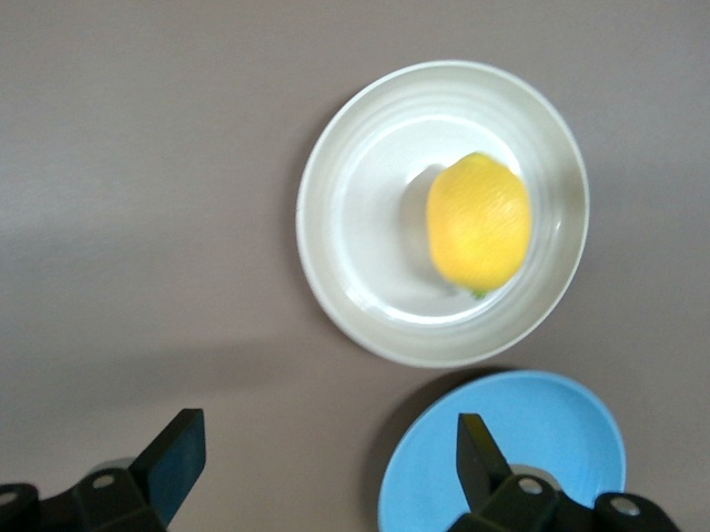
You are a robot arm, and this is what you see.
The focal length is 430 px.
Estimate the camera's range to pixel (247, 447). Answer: 30.7 cm
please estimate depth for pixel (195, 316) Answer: 28.7 cm
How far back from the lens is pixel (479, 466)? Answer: 12.2 cm
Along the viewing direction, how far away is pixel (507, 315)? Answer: 30.9 cm
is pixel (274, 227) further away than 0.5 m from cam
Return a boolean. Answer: false
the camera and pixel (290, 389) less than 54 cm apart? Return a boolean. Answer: true
